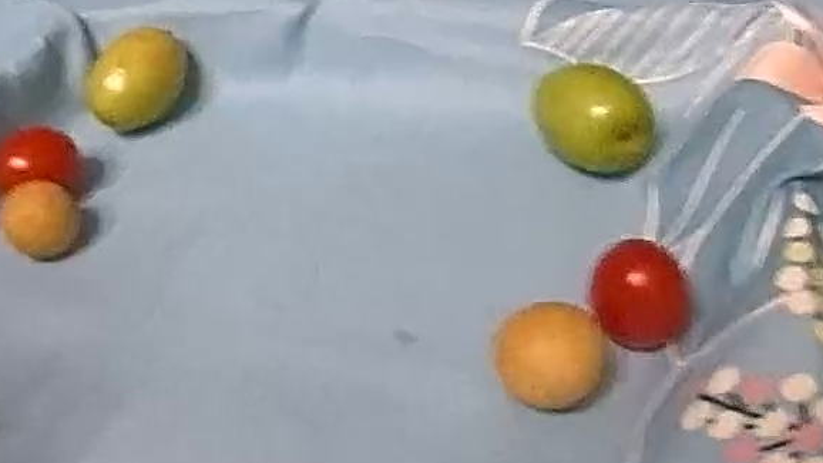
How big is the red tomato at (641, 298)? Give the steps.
Physical size ≈ 2.8 cm
Opposite edges: (612, 245), (667, 344)
Size in pixels = √((667 - 612)² + (344 - 245)²) = 113 px
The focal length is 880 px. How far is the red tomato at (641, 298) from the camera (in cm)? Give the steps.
Depth = focal length · physical size / size in pixels = 880 · 2.8 / 113 = 21.8 cm
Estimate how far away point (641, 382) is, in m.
0.209
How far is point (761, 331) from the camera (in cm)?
18.0
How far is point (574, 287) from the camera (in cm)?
23.9
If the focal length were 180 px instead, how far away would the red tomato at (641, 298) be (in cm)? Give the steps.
Depth = focal length · physical size / size in pixels = 180 · 2.8 / 113 = 4.5 cm
